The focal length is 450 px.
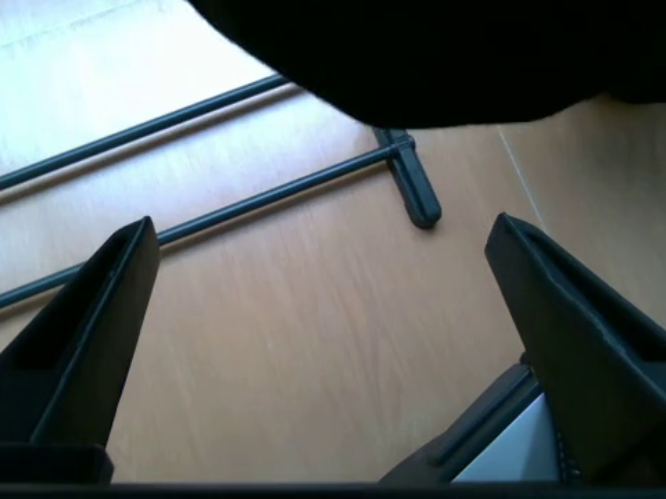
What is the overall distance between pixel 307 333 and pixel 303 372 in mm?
54

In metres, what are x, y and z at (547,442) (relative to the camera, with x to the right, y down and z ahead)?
(0.181, 0.165, 0.400)

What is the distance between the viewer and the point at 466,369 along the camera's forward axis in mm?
660

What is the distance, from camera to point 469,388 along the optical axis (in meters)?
0.66

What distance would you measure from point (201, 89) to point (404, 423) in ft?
1.88

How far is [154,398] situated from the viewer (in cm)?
60.4

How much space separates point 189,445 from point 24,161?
0.48m

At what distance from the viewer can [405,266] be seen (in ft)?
2.20

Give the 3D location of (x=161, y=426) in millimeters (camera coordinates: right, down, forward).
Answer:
(-235, 242, 600)

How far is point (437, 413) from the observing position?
0.65 meters

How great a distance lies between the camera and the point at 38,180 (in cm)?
63.3

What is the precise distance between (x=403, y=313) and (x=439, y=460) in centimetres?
26.3

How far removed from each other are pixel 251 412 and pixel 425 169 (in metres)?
0.43

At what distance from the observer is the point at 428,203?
0.65 m

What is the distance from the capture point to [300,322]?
641mm

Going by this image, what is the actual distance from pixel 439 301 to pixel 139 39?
1.987 feet

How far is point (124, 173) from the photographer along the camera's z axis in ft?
2.12

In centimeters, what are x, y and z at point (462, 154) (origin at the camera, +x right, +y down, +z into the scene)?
(19.4, -14.4, 70.8)
